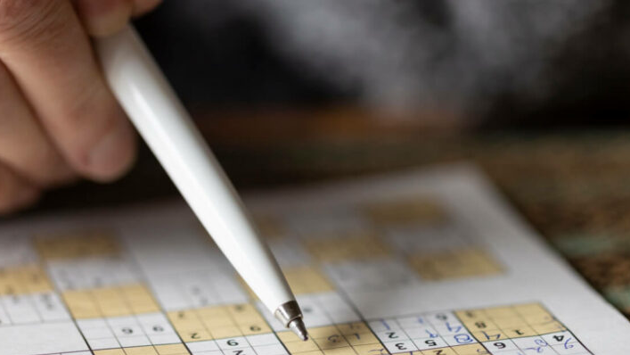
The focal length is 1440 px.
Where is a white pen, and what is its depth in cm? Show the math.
Location: (194, 171)
Endpoints: (109, 39), (304, 338)
Apparent size = √((304 - 109)² + (338 - 39)²) = 357 px
Real size ≈ 7.8 cm
Distance = focal length × real size / apparent size = 1440 × 7.8 / 357 = 31.5 cm
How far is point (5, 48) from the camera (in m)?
0.308
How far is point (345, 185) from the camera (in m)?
0.386
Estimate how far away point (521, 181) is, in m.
0.398
